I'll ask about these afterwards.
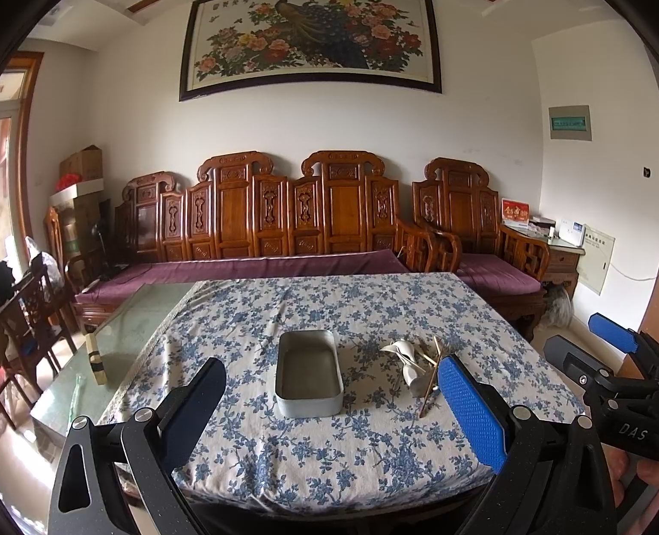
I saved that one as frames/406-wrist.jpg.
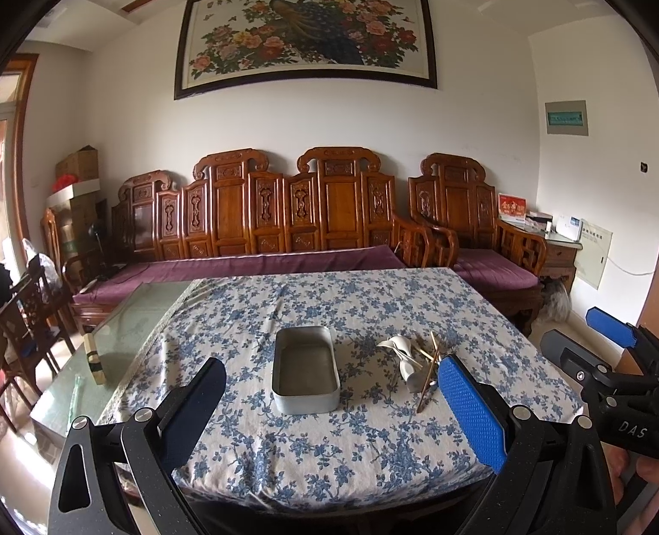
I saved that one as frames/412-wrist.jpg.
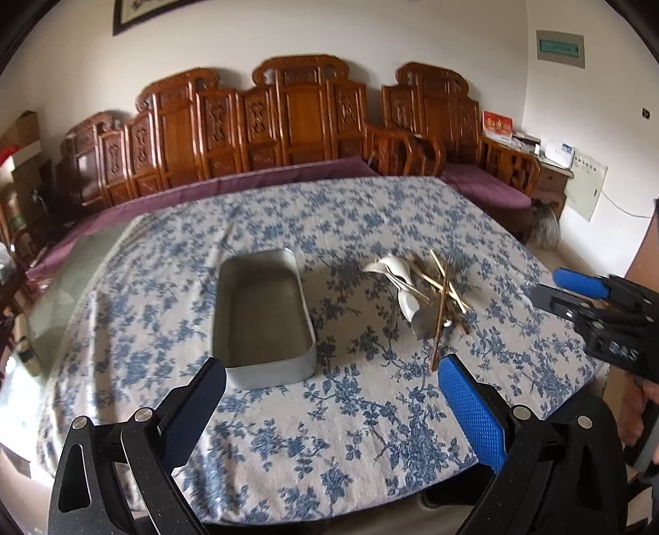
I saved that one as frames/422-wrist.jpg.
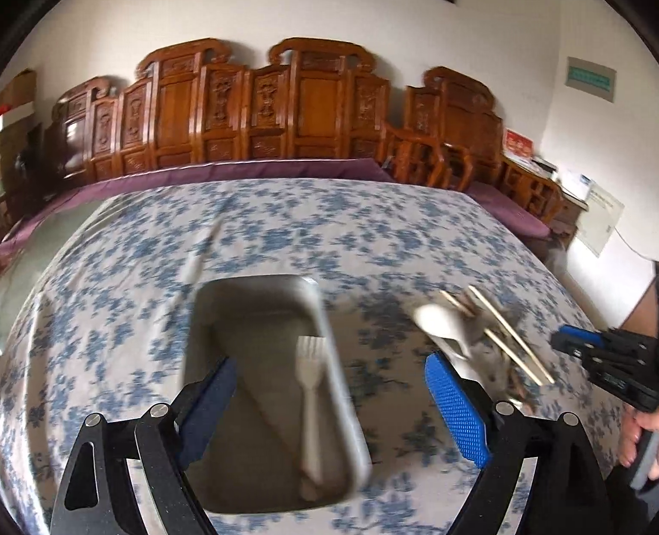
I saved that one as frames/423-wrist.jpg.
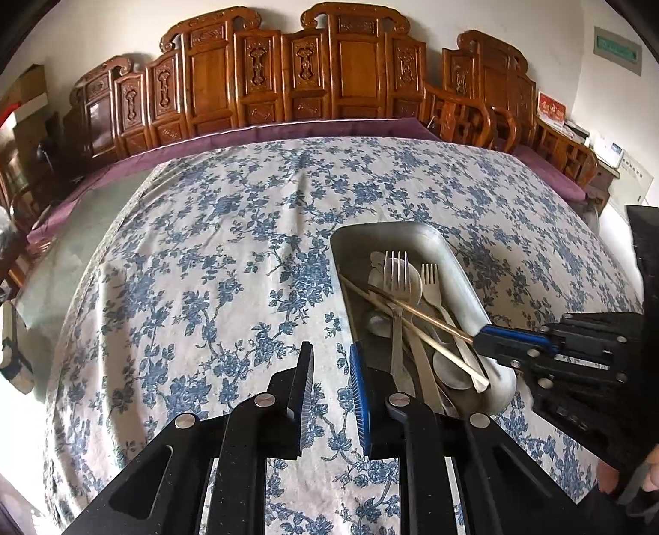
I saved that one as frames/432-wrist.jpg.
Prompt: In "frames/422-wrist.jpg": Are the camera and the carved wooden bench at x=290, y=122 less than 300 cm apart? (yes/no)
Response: yes

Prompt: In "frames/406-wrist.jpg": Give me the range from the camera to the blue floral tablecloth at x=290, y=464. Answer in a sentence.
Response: It's 32.5 cm away.

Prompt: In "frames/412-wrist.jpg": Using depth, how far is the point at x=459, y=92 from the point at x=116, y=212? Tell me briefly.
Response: Just about 269.8 cm.

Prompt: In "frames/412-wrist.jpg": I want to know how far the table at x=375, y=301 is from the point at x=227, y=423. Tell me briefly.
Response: Estimated: 55.8 cm.

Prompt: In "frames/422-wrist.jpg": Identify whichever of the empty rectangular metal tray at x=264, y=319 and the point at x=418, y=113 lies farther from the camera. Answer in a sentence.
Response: The point at x=418, y=113 lies farther out.

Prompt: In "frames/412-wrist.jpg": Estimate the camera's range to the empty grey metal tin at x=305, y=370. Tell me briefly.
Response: 53.2 cm or so.

